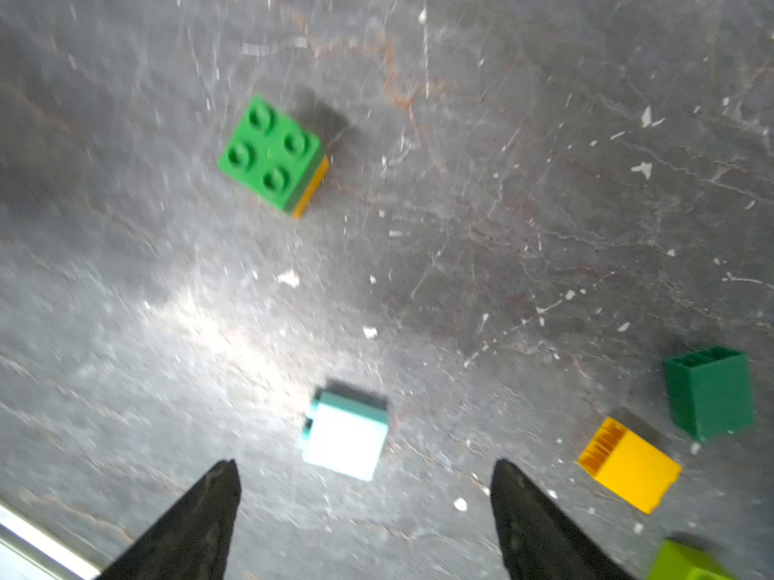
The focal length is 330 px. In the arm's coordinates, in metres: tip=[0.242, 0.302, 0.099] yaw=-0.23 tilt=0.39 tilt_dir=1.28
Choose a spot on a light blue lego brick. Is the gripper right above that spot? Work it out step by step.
Light blue lego brick: at (343, 442)
Spot straight below the gripper: (368, 373)
Error right in the image: about -0.013 m
Error up in the image: about -0.032 m
Image right, in the arm's axes = (cos(yaw), sin(yaw)) = (cos(-0.23), sin(-0.23)) = (0.974, -0.228)
Image up, in the arm's axes = (-sin(yaw), cos(yaw)) = (0.228, 0.974)
Move = error right * image right + error up * image up = -0.013 * (0.974, -0.228) + (-0.032) * (0.228, 0.974) = (-0.020, -0.028) m
Goal = tip + move = (0.242, 0.302) + (-0.020, -0.028) = (0.222, 0.274) m
Length of the move = sqrt((-0.020)^2 + (-0.028)^2) = 0.034 m
Lined up (within 0.02 m)? 0.034 >= 0.02, so no
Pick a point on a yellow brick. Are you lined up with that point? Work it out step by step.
Yellow brick: at (633, 470)
Spot straight below the gripper: (368, 373)
Error right in the image: about 0.145 m
Error up in the image: about -0.045 m
Image right, in the arm's axes = (cos(yaw), sin(yaw)) = (cos(-0.23), sin(-0.23)) = (0.974, -0.228)
Image up, in the arm's axes = (-sin(yaw), cos(yaw)) = (0.228, 0.974)
Move = error right * image right + error up * image up = 0.145 * (0.974, -0.228) + (-0.045) * (0.228, 0.974) = (0.131, -0.077) m
Goal = tip + move = (0.242, 0.302) + (0.131, -0.077) = (0.373, 0.225) m
Length of the move = sqrt(0.131^2 + (-0.077)^2) = 0.152 m
Lined up (within 0.02 m)? 0.152 >= 0.02, so no
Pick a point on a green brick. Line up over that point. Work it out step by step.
Green brick: at (707, 375)
Spot straight below the gripper: (368, 373)
Error right in the image: about 0.180 m
Error up in the image: about 0.004 m
Image right, in the arm's axes = (cos(yaw), sin(yaw)) = (cos(-0.23), sin(-0.23)) = (0.974, -0.228)
Image up, in the arm's axes = (-sin(yaw), cos(yaw)) = (0.228, 0.974)
Move = error right * image right + error up * image up = 0.180 * (0.974, -0.228) + 0.004 * (0.228, 0.974) = (0.176, -0.037) m
Goal = tip + move = (0.242, 0.302) + (0.176, -0.037) = (0.418, 0.265) m
Length of the move = sqrt(0.176^2 + (-0.037)^2) = 0.180 m
Lined up to begin with (within 0.02 m)? 0.180 >= 0.02, so no
